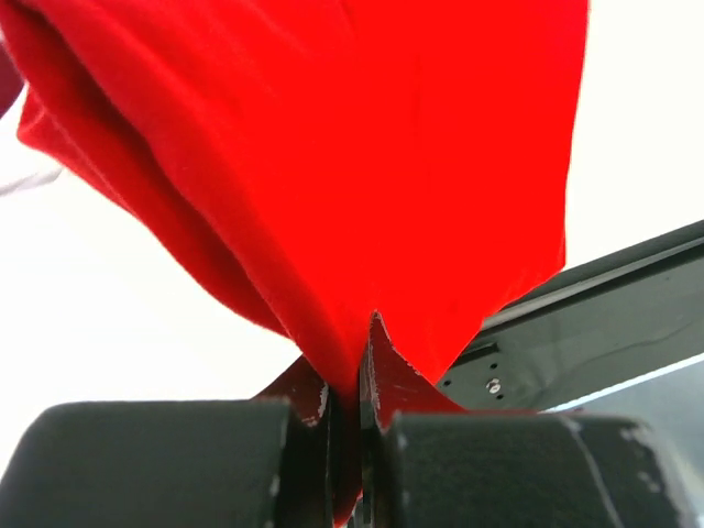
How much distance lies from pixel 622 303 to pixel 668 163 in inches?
4.58

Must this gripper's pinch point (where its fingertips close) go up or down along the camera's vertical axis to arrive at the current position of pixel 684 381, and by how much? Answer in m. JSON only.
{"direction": "down", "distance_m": 0.095}

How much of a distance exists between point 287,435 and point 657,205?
355mm

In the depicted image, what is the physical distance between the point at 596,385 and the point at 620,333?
0.200ft

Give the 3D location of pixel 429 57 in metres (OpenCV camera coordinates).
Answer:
(0.031, -0.090, 0.186)

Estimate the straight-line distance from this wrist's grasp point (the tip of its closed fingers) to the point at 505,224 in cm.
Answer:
13.4

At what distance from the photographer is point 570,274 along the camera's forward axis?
32.9 cm

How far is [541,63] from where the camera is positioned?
211 millimetres

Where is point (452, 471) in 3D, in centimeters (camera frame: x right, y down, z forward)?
(0.7, 1.5, 3.1)

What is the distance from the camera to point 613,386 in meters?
0.403

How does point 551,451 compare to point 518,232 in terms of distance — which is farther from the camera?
point 518,232

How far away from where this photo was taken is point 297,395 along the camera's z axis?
0.079 m

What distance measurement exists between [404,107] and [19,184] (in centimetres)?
18.8

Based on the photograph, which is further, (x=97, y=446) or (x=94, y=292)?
(x=94, y=292)

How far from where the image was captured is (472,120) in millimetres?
209

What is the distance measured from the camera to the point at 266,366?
32.1 cm

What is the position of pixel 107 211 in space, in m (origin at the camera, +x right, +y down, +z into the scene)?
(-0.142, -0.031, 0.242)

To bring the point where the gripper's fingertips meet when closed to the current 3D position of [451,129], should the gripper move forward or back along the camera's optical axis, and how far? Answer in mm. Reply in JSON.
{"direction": "forward", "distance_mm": 56}

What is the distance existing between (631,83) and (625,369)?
0.258 meters

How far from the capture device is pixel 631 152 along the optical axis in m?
0.283

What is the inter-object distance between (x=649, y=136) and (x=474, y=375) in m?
0.212

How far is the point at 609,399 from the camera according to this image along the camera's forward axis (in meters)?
0.413

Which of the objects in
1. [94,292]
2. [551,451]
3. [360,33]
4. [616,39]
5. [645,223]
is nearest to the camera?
[551,451]

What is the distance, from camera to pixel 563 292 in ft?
1.108

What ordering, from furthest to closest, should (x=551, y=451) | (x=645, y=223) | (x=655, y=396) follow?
1. (x=655, y=396)
2. (x=645, y=223)
3. (x=551, y=451)

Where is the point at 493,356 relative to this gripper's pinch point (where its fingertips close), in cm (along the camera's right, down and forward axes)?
(11.0, 5.5, 19.7)

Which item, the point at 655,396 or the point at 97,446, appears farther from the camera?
the point at 655,396
